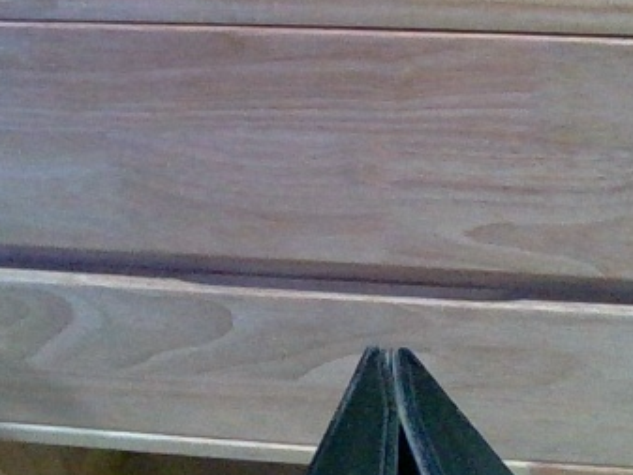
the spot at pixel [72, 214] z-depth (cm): 39
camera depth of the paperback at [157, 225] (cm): Paperback not found
